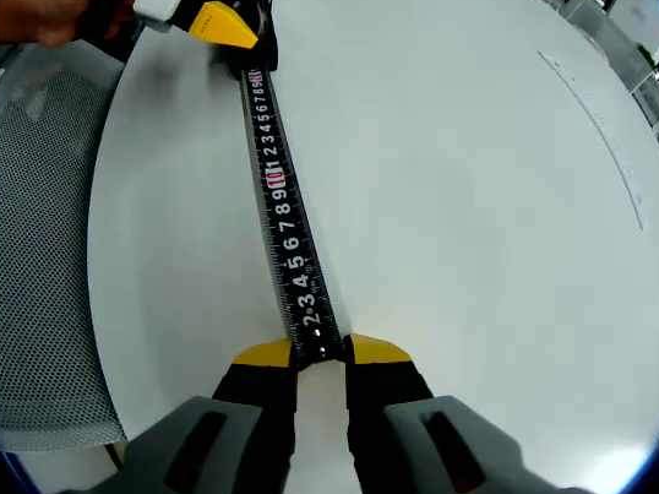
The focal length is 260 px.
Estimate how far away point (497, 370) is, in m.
0.114
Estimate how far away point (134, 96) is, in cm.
20.2
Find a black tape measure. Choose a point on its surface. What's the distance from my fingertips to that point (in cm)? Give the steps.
Where the fingertips would meet: pixel (332, 334), depth ~ 12.5 cm
Black tape measure: pixel (297, 269), depth ~ 12.4 cm
Ahead = object depth - fingertip depth = 12.4 - 12.5 = -0.1 cm
Right of the fingertips ~ -1.7 cm
Down from the fingertips ~ -3.6 cm
Distance = sqrt(ahead**2 + right**2 + down**2) = sqrt((-0.1)**2 + (-1.7)**2 + (-3.6)**2) = 4.0 cm
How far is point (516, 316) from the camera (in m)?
0.124
